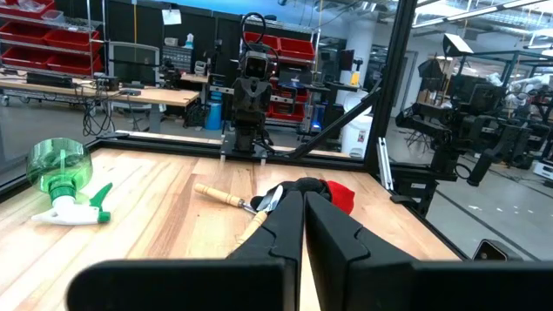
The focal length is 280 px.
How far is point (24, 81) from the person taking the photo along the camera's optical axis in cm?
190.2

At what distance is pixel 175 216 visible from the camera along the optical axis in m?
0.460

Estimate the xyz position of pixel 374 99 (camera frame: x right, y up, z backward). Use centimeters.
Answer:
(26.3, 15.0, -75.8)

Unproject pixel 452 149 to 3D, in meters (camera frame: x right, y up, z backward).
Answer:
(0.519, 0.018, -0.822)

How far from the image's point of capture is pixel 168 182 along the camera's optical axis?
578 mm

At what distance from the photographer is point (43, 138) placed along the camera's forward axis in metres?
3.048

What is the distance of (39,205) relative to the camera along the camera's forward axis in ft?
1.439

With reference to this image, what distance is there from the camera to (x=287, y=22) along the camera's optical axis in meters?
5.079

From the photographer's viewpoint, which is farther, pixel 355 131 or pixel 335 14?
pixel 335 14

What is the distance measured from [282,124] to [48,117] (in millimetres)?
3431

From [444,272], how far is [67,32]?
5778mm

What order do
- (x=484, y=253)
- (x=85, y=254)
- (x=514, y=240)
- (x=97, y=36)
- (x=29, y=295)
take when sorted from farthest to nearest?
(x=97, y=36) → (x=514, y=240) → (x=484, y=253) → (x=85, y=254) → (x=29, y=295)

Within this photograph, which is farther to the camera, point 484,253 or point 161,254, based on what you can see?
point 484,253

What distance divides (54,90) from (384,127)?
2114 millimetres

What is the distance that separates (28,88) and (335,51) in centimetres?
418.1

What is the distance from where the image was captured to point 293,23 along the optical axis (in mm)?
5080

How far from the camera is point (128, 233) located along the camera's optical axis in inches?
15.79

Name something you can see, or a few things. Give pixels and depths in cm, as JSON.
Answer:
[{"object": "white trigger", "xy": [68, 212], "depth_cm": 40.6}]
